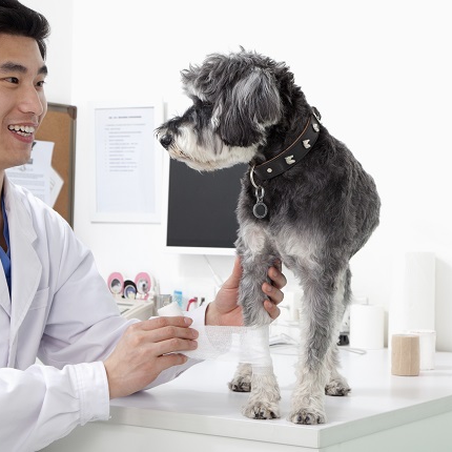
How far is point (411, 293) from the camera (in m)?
2.383
